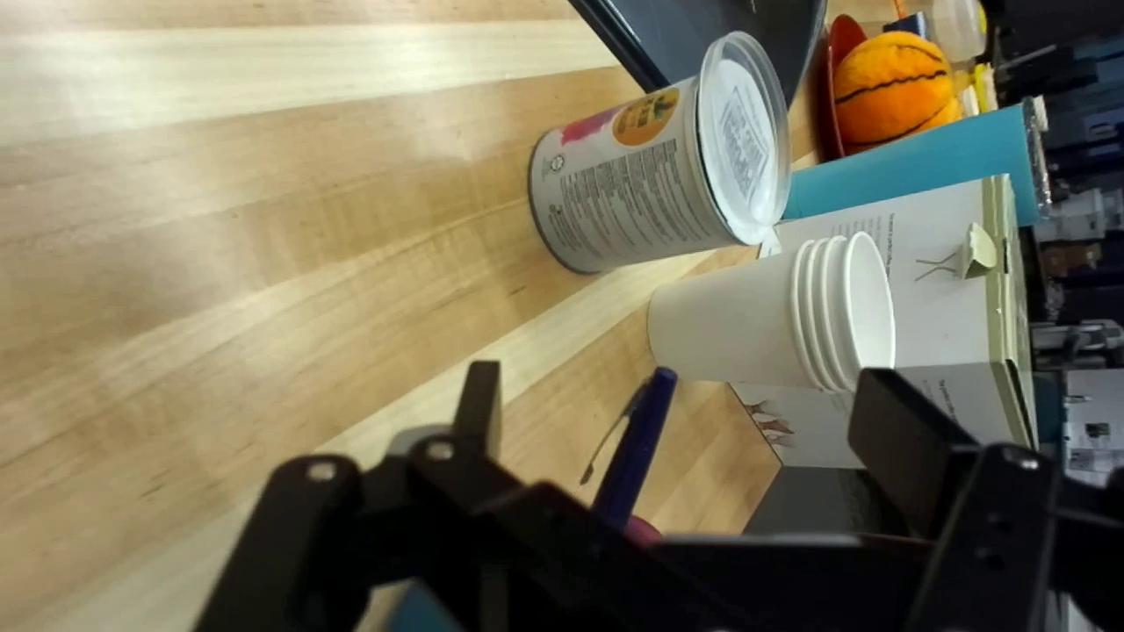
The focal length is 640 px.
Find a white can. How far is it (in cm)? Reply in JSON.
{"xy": [661, 174], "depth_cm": 25.0}
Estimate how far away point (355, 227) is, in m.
0.226
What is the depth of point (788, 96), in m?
0.490
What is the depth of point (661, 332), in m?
0.356
